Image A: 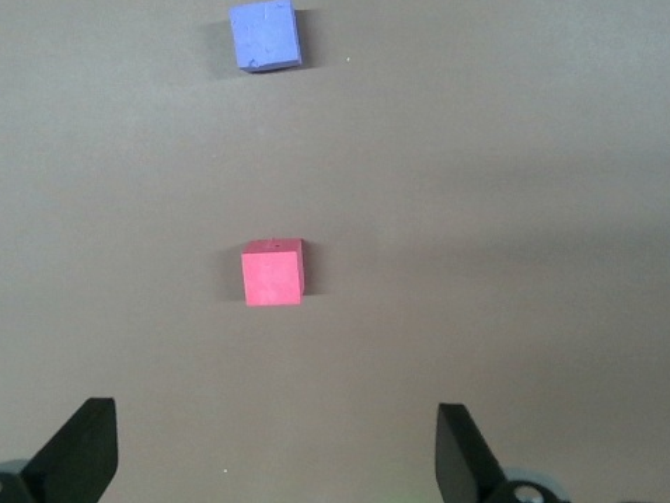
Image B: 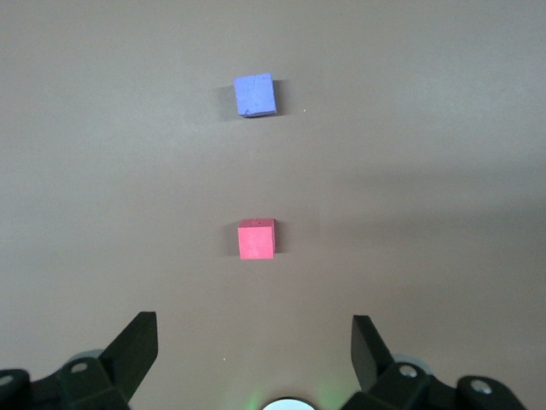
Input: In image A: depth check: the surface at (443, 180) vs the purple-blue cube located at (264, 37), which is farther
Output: The surface at (443, 180).
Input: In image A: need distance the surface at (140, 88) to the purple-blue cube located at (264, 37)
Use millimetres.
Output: ~164 millimeters.
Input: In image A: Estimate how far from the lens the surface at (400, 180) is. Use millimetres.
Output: ~612 millimeters.
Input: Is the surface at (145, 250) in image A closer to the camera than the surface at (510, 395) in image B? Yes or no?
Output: No.
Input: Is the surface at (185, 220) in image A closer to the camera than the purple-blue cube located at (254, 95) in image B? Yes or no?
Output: No.
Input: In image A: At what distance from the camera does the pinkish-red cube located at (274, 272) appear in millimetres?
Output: ~575 millimeters.
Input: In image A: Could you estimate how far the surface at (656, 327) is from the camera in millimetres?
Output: ~654 millimeters.
